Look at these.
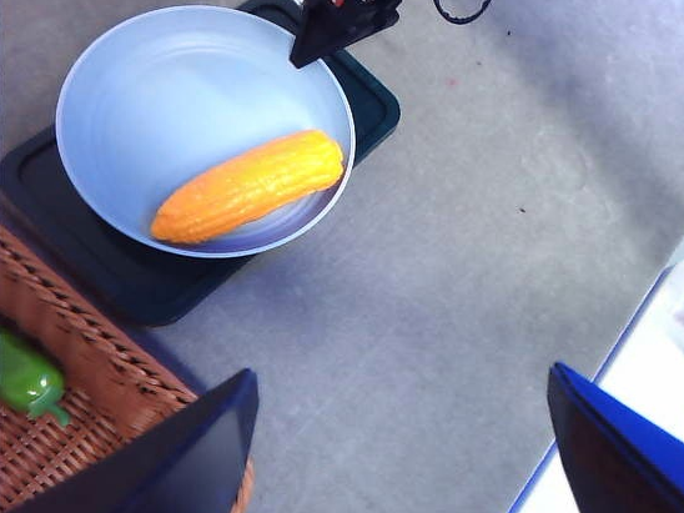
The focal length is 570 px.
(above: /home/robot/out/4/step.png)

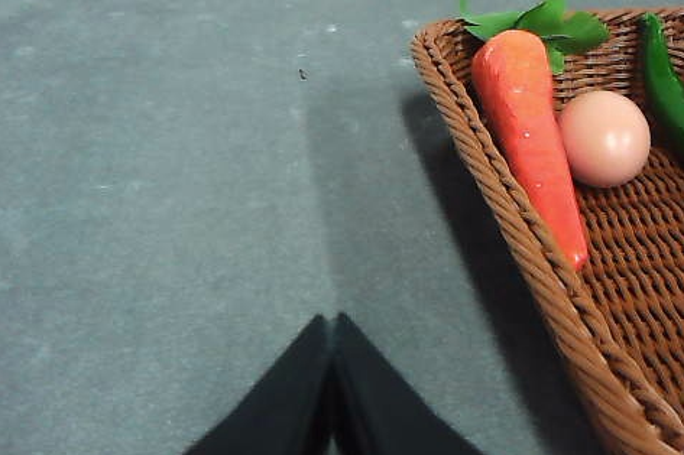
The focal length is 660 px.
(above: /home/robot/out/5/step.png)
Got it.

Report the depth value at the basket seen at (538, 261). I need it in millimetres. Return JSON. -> {"answer_mm": 216}
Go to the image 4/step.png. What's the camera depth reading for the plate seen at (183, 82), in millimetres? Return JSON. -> {"answer_mm": 450}
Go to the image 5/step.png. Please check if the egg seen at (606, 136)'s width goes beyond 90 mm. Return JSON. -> {"answer": false}
